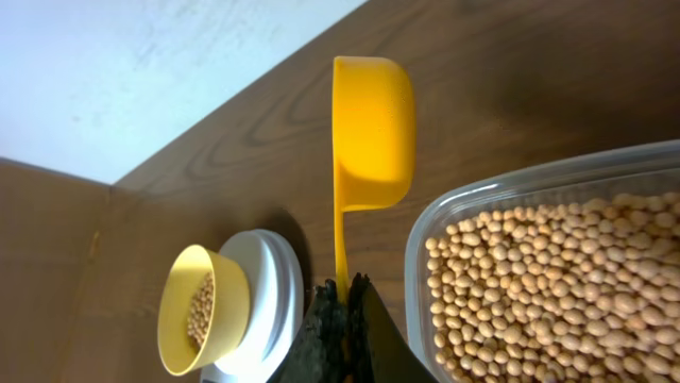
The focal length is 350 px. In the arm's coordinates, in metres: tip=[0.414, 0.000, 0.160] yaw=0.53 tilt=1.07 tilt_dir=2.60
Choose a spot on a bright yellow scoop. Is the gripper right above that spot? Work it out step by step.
Bright yellow scoop: pixel (374, 106)
Spot straight below the gripper: (486, 335)
Gap right in the picture ≈ 0.015 m (measured parallel to the ground, though from here the point appears left of the landing spot)
Gap up in the picture ≈ 0.065 m
Picture right, in the arm's axes = (cos(yaw), sin(yaw)) = (cos(0.53), sin(0.53)) = (0.863, 0.506)
Picture up, in the arm's axes = (-sin(yaw), cos(yaw)) = (-0.506, 0.863)
Move = gap right * picture right + gap up * picture up = 0.015 * (0.863, 0.506) + 0.065 * (-0.506, 0.863) = (-0.020, 0.064) m
New position = tip + move = (0.414, 0.000) + (-0.020, 0.064) = (0.394, 0.064) m
Length of the move = sqrt((-0.020)^2 + 0.064^2) = 0.067 m
Lined up (within 0.02 m)? 0.067 >= 0.02, so no
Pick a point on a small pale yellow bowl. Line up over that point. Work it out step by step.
Small pale yellow bowl: pixel (197, 262)
Spot straight below the gripper: (486, 335)
Gap right in the picture ≈ -0.278 m
Gap up in the picture ≈ 0.076 m
Picture right, in the arm's axes = (cos(yaw), sin(yaw)) = (cos(0.53), sin(0.53)) = (0.863, 0.506)
Picture up, in the arm's axes = (-sin(yaw), cos(yaw)) = (-0.506, 0.863)
Move = gap right * picture right + gap up * picture up = -0.278 * (0.863, 0.506) + 0.076 * (-0.506, 0.863) = (-0.278, -0.075) m
New position = tip + move = (0.414, 0.000) + (-0.278, -0.075) = (0.136, -0.075) m
Length of the move = sqrt((-0.278)^2 + (-0.075)^2) = 0.288 m
Lined up before the move (within 0.02 m)? 0.288 >= 0.02, so no
